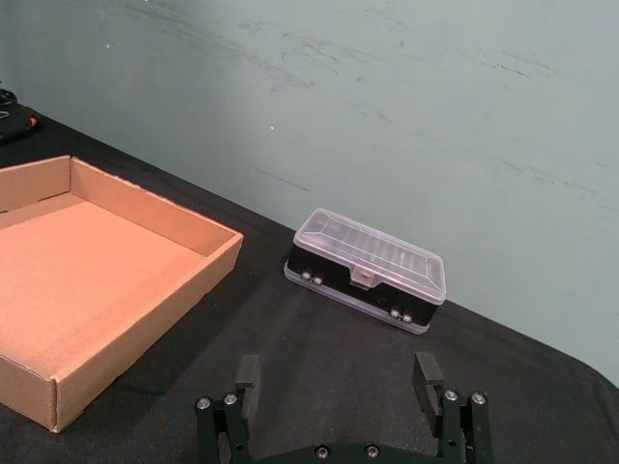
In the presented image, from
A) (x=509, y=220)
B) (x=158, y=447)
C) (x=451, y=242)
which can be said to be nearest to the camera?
(x=158, y=447)

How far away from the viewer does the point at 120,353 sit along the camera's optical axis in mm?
222

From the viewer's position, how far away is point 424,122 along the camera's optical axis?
24.87 inches

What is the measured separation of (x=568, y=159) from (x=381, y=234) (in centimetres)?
37.0

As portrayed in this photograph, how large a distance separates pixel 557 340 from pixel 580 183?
0.291 metres

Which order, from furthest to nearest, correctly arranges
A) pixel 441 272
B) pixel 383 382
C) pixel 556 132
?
1. pixel 556 132
2. pixel 441 272
3. pixel 383 382

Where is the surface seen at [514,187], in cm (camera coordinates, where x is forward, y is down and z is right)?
(61.7, -7.5, 33.5)

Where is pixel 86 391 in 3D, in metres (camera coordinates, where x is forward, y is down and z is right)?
(0.205, 0.087, -0.121)

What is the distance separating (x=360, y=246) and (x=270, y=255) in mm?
98

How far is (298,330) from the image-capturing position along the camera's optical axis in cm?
32.7

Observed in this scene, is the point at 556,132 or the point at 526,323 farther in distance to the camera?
the point at 526,323

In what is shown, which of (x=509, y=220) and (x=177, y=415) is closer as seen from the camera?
(x=177, y=415)

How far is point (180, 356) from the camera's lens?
26.5 cm

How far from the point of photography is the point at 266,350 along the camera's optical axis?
11.60 inches

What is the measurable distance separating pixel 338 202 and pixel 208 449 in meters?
0.634

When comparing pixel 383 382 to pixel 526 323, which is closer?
pixel 383 382

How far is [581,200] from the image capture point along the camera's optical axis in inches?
23.25

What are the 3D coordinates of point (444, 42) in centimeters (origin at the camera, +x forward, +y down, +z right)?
(58.2, -29.4, 20.9)

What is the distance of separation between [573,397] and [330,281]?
0.264m

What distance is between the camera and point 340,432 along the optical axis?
0.254 meters

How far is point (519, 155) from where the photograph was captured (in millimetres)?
599

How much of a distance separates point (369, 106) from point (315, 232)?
36.0 cm

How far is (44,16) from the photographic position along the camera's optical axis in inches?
32.21
